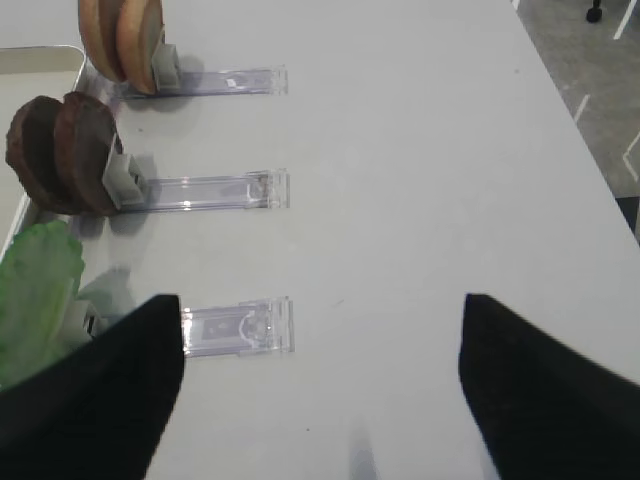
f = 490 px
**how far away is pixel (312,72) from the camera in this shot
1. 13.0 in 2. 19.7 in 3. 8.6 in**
2.

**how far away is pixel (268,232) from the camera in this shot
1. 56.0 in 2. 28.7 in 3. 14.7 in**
3.

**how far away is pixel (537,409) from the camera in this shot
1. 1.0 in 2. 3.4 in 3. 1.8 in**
2.

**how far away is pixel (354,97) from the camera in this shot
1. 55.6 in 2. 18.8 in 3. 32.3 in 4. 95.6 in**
2.

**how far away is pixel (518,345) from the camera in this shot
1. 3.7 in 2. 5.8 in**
1.

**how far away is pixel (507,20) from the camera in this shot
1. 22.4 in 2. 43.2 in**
1.

